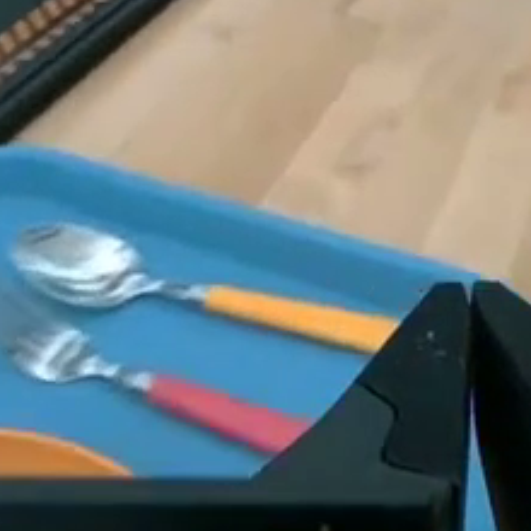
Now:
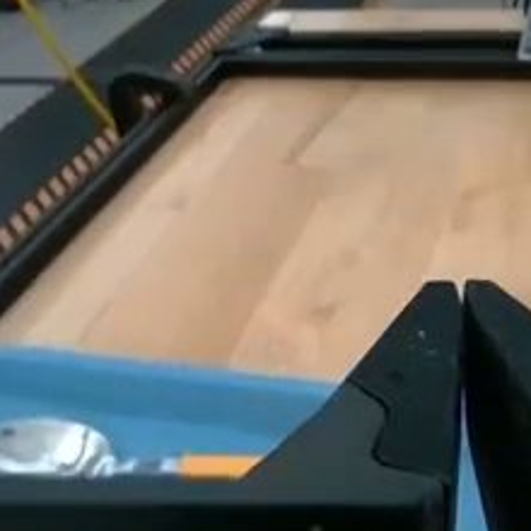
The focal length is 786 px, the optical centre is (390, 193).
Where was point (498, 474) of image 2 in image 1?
on the gripper
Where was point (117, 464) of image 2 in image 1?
[147, 283]
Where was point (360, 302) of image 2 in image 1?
[397, 166]
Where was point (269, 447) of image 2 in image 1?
[293, 290]
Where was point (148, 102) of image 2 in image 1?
out of view
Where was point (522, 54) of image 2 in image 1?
out of view
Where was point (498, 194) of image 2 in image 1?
out of view
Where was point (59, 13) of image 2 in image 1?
out of view
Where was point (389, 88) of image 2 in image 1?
out of view
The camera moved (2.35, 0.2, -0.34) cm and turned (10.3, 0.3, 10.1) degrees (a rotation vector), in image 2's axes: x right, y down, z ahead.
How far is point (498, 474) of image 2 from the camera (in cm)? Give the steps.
Match in image 1: it moves with the camera, so can't triangulate
Depth by eye ≈ 8.7 cm
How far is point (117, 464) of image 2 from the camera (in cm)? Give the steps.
Match in image 1: (147, 283)
Lens distortion: small
Without the rotation = (147, 283) rotated by (-10.3, -0.3, -10.1) degrees = (165, 475)
Disparity in x = 165 - 117 = 48 px
Pixels from centre = 165 - 390 = -225 px
Depth = (focal length × move right - pixels from centre × move ahead) / disparity = (786 × 2.35 - (-225) × (-0.34)) / 48 = (1847.1 - 76.5) / 48 = 1770.6 / 48 = 36.9 cm
